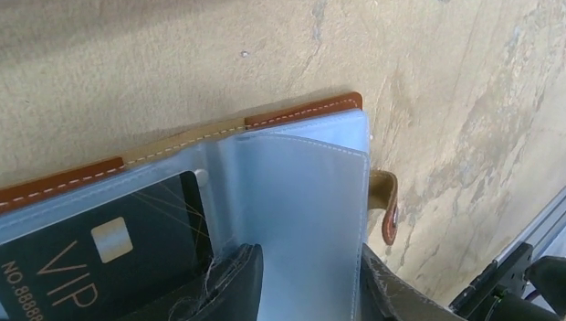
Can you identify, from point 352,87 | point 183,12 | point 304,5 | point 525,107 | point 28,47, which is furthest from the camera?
point 525,107

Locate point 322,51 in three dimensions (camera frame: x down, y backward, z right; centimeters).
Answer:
(-4.3, -15.6, 1.6)

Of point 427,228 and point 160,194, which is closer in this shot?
point 160,194

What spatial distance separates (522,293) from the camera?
15.83 inches

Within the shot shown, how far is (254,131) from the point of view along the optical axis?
0.462 ft

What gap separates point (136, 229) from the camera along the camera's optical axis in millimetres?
123

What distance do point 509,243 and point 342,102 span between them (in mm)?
308

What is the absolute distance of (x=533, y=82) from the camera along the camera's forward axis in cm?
30.6

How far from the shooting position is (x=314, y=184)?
0.403 ft

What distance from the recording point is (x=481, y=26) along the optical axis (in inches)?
9.06

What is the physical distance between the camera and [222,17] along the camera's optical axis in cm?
12.8

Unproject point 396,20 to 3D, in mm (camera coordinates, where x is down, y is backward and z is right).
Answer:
(-64, -180, 53)

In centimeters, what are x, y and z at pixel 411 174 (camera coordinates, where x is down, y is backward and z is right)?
(0.8, -22.0, 7.4)

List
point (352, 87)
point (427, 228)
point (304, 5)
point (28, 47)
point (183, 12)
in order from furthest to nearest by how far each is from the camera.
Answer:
1. point (427, 228)
2. point (352, 87)
3. point (304, 5)
4. point (183, 12)
5. point (28, 47)

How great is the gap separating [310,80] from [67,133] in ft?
0.28

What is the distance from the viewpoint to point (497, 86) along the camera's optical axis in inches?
10.43

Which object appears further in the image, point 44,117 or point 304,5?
point 304,5

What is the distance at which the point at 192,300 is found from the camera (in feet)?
0.29

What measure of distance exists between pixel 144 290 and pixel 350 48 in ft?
0.40

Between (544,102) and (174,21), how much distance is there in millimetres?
344

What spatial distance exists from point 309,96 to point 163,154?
62mm

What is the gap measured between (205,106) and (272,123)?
2.7cm

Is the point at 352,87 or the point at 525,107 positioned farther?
the point at 525,107
